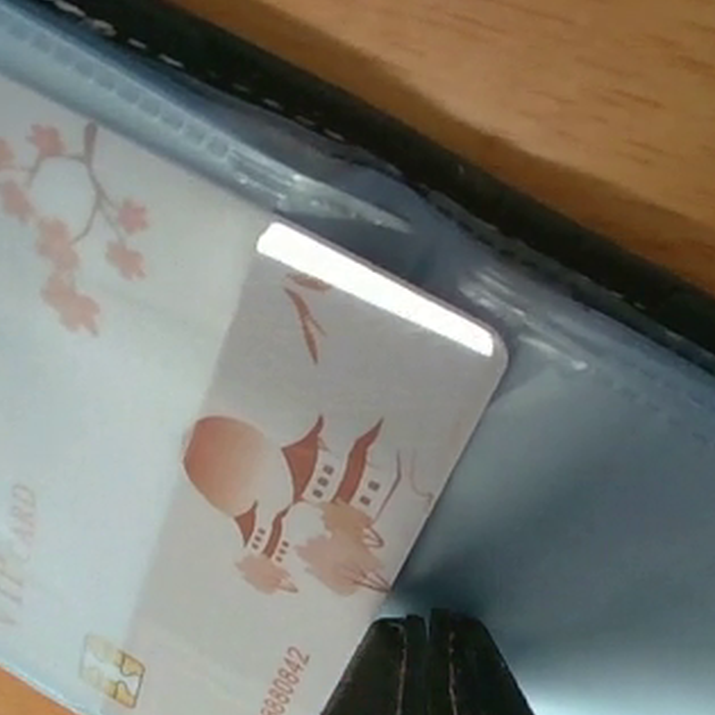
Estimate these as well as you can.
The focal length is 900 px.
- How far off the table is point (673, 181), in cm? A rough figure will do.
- ~0 centimeters
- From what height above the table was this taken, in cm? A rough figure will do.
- ~7 centimeters
